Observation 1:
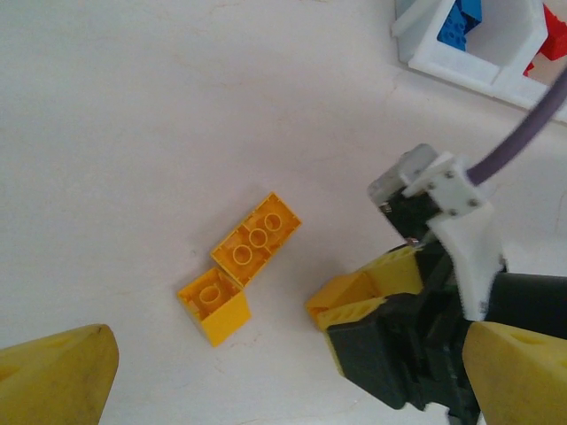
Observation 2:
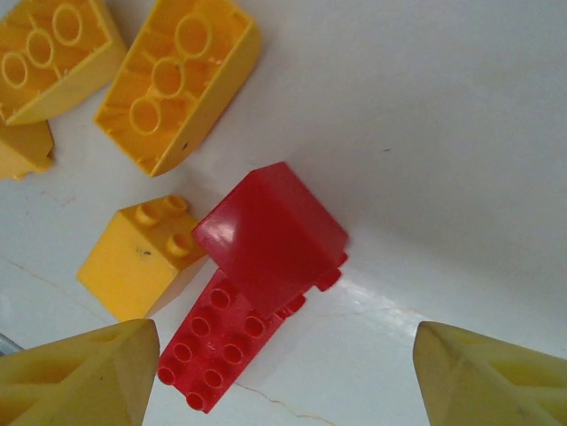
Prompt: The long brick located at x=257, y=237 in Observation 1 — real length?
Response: 0.06 meters

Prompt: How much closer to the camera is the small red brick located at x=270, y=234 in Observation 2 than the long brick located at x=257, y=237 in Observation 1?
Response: 0.13 meters

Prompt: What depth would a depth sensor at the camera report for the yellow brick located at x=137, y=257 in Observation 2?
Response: 0.12 meters

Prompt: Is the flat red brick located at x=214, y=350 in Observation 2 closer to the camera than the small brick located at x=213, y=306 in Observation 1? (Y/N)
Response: Y

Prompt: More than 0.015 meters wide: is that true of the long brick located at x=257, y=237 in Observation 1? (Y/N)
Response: Y

